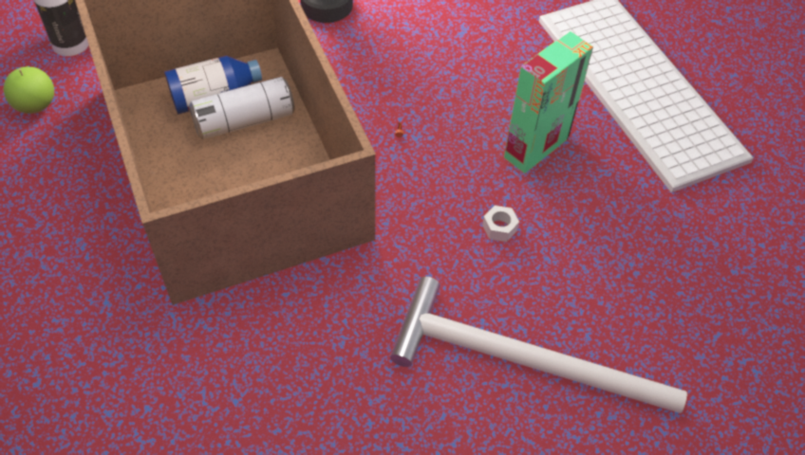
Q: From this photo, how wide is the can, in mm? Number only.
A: 50
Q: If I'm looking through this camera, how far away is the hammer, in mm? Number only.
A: 1018
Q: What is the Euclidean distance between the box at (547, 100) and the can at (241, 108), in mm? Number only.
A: 401
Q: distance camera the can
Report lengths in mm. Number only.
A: 1187
